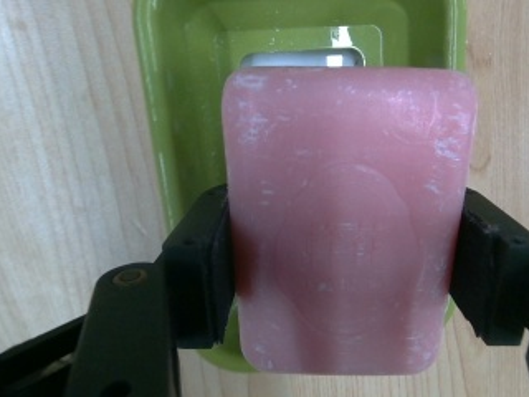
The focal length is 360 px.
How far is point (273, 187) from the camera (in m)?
0.068
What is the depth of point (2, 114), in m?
0.126
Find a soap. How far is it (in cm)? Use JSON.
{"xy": [347, 138], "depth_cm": 6.4}
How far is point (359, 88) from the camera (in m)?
0.063
